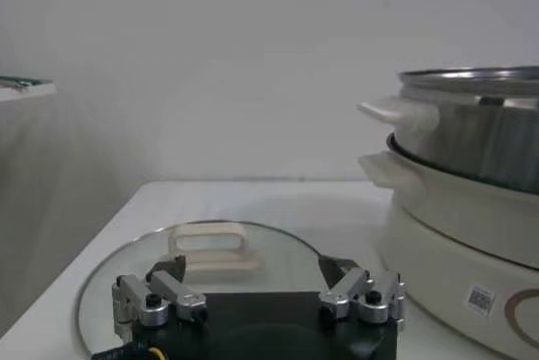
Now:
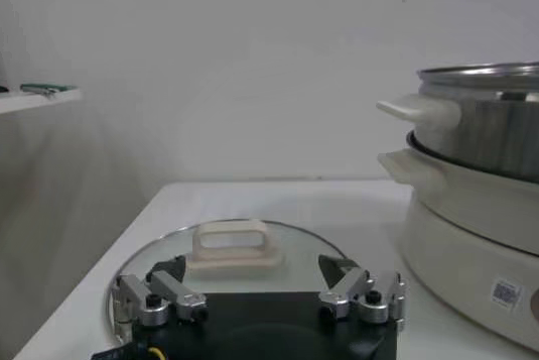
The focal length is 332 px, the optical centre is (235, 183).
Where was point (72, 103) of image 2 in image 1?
[48, 98]
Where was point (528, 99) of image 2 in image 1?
[506, 104]
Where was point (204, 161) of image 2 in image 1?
[185, 160]
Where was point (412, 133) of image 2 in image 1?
[392, 136]
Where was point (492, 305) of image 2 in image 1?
[467, 310]
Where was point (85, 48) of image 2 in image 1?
[62, 41]
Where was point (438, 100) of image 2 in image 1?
[418, 103]
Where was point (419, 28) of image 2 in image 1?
[402, 30]
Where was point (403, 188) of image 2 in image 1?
[384, 191]
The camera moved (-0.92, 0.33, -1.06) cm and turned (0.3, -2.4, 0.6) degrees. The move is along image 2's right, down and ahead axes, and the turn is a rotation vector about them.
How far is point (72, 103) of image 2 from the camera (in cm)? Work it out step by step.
Match in image 1: (48, 98)
Lens distortion: small
With the camera's turn undone = (48, 98) rotated by (-0.3, 2.4, -0.6) degrees = (65, 104)
Parallax in x = 65 - 72 = -7 px, too small to triangulate
Estimated depth ≈ 69.1 cm
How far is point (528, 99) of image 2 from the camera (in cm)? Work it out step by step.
Match in image 1: (506, 104)
Lens distortion: small
With the camera's turn undone = (506, 104) rotated by (-0.3, 2.4, -0.6) degrees = (529, 100)
Parallax in x = 529 - 528 = 1 px, too small to triangulate
Estimated depth ≈ 22.2 cm
